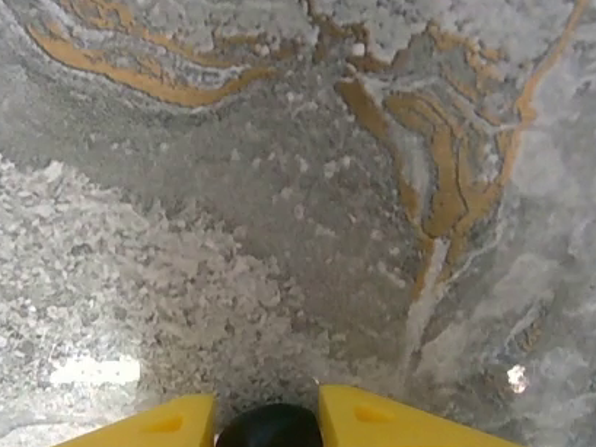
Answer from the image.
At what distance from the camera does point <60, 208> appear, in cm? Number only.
8.6
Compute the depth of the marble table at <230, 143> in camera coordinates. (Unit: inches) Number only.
3.2
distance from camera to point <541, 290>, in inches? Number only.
3.5
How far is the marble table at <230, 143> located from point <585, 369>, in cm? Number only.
6.5
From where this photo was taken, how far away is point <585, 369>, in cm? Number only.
9.2
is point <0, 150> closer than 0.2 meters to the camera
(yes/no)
yes
